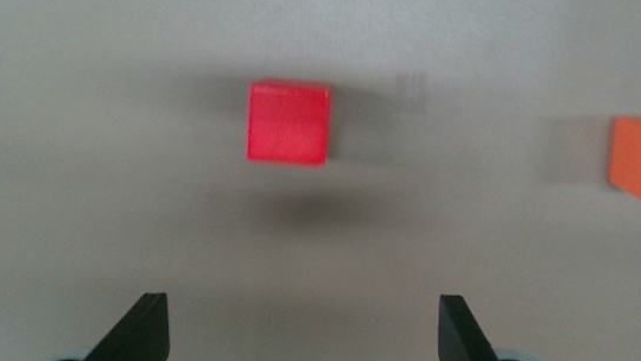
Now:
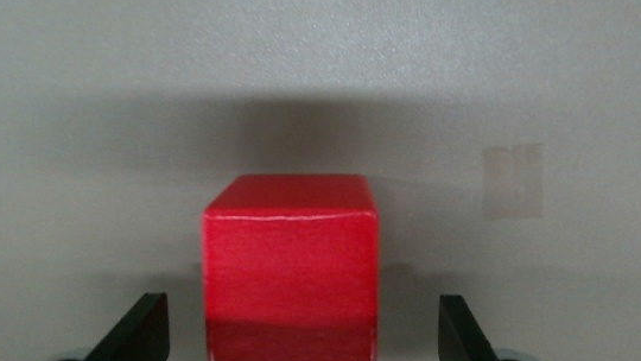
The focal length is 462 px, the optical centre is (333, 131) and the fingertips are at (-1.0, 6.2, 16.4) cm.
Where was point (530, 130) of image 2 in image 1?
[422, 66]
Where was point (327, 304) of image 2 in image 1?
[304, 132]
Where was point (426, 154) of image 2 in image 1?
[364, 75]
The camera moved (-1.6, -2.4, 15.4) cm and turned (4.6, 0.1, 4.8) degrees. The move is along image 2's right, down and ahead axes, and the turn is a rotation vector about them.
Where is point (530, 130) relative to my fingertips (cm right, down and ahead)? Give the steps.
Match in image 1: (422, 66)
Lens distortion: small
Without the rotation = (422, 66) rotated by (-4.6, -0.1, -4.8) degrees = (416, 96)
Shift in x = 416 − 530 = -114 px
Pixels from centre = 416 − 333 = 83 px
Depth = (focal length × move right − pixels from centre × move ahead) ÷ shift = (462 × (-1.6) − 83 × 15.4) ÷ (-114) = (-739.2 − 1278.2) ÷ (-114) = -2017.4 ÷ (-114) = 17.7 cm
Right of the camera = (x − centre x) × depth ÷ focal length = (530 − 333) × 17.7 ÷ 462 = 7.5 cm
Down from the camera = (y − centre y) × depth ÷ focal length = (130 − 131) × 17.7 ÷ 462 = 0.0 cm
Offset = (right, down, depth) − fingertips = (7.5, 0.0, 17.7) − (-1.0, 6.2, 16.4) = (8.5, -6.2, 1.3) cm
Would closing now pinch that exact spot? no
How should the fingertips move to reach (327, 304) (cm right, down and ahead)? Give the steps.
Match in image 1: (304, 132)
Lens distortion: small
Without the rotation = (304, 132) rotated by (-4.6, -0.1, -4.8) degrees = (305, 172)
Shift in y = 172 − 304 = -132 px
Pixels from centre = 172 − 131 = 41 px
Depth = (focal length × move down − pixels from centre × move ahead) ÷ shift = (462 × (-2.4) − 41 × 15.4) ÷ (-132) = (-1108.8 − 631.4) ÷ (-132) = -1740.2 ÷ (-132) = 13.2 cm
Right of the camera = (x − centre x) × depth ÷ focal length = (327 − 333) × 13.2 ÷ 462 = -0.2 cm
Down from the camera = (y − centre y) × depth ÷ focal length = (304 − 131) × 13.2 ÷ 462 = 4.9 cm
Offset = (right, down, depth) − fingertips = (-0.2, 4.9, 13.2) − (-1.0, 6.2, 16.4) = (0.8, -1.3, -3.2) cm
Would closing now pinch that exact spot? maybe
